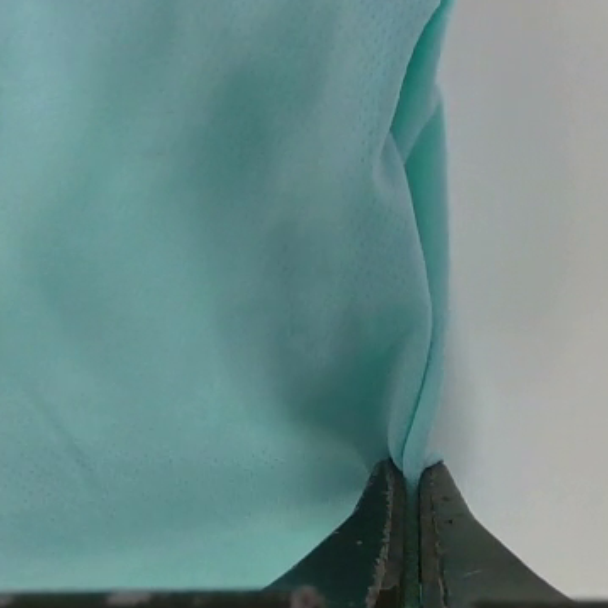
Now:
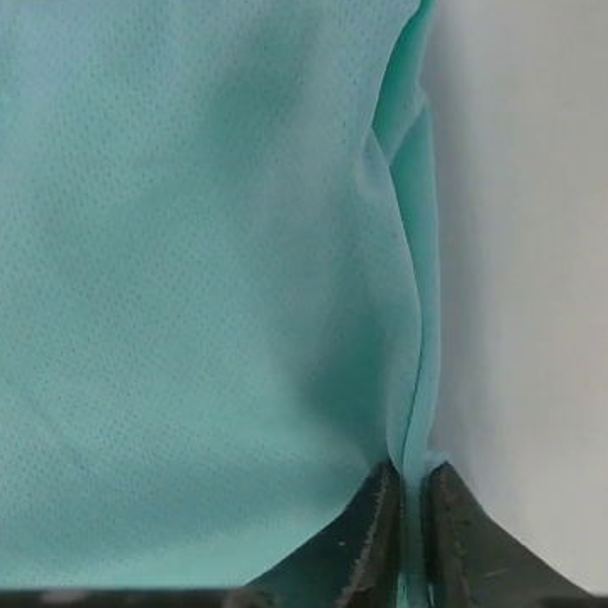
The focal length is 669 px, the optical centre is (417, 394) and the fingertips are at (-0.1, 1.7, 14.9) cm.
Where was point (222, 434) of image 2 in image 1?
[227, 433]
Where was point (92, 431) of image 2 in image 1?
[95, 428]
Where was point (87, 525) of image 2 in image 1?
[88, 523]
